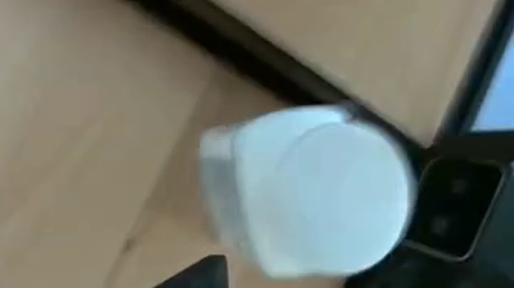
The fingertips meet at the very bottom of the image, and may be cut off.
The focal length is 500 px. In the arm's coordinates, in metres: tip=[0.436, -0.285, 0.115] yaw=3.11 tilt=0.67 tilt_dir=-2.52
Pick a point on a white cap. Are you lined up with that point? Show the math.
White cap: at (313, 191)
Where the gripper would land if lowered vertically: (276, 267)
Offset right in the image: about 0.006 m
Offset up in the image: about 0.021 m
Image right, in the arm's axes = (cos(yaw), sin(yaw)) = (cos(3.11), sin(3.11)) = (-1.000, 0.032)
Image up, in the arm's axes = (-sin(yaw), cos(yaw)) = (-0.032, -1.000)
Move = offset right * image right + offset up * image up = 0.006 * (-1.000, 0.032) + 0.021 * (-0.032, -1.000) = (-0.007, -0.021) m
Target = tip + move = (0.436, -0.285) + (-0.007, -0.021) = (0.429, -0.306) m
Distance to move = sqrt((-0.007)^2 + (-0.021)^2) = 0.022 m
Lined up (within 0.02 m)? 0.022 >= 0.02, so no
